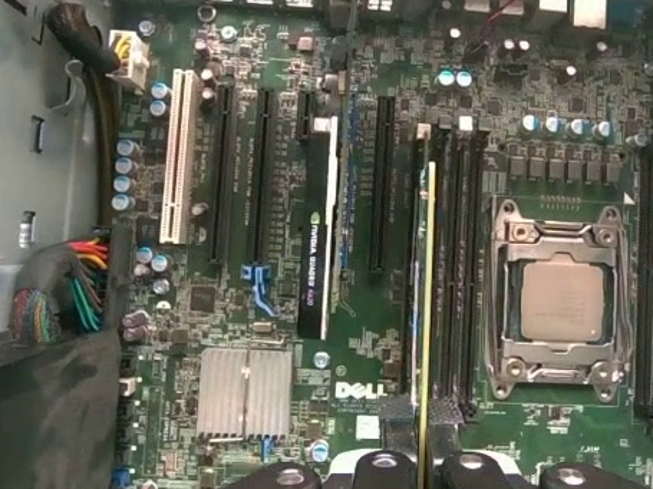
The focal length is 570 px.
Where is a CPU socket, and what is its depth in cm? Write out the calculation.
Pixel: (557, 313)
Edges: (556, 383), (561, 221)
Span in the image = sqrt((561 - 556)^2 + (383 - 221)^2) = 162 px
Real span ≈ 8.4 cm
Distance = focal length * real span / span in the image = 570 * 8.4 / 162 = 29.6 cm
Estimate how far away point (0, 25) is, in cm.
20.0
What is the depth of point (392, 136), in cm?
29.0
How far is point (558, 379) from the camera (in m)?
0.29
